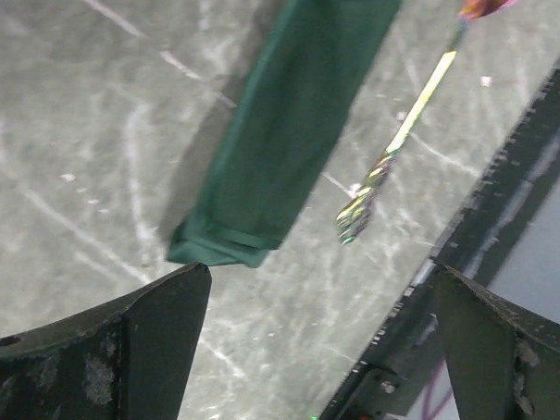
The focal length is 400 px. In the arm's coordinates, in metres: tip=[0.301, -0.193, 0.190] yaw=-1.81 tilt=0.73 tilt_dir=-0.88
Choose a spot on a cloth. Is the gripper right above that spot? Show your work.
Cloth: pixel (303, 82)
Where the gripper would land: (224, 187)
Offset right in the picture ~ 0.062 m
Offset up in the picture ~ 0.069 m
Picture right, in the arm's axes = (cos(yaw), sin(yaw)) = (cos(-1.81), sin(-1.81)) = (-0.237, -0.972)
Picture up, in the arm's axes = (-sin(yaw), cos(yaw)) = (0.972, -0.237)
Move = offset right * picture right + offset up * picture up = 0.062 * (-0.237, -0.972) + 0.069 * (0.972, -0.237) = (0.052, -0.077) m
New position = tip + move = (0.301, -0.193) + (0.052, -0.077) = (0.353, -0.270) m
Distance to move = sqrt(0.052**2 + (-0.077)**2) = 0.093 m
Lined up (within 0.02 m)? 0.093 >= 0.02, so no
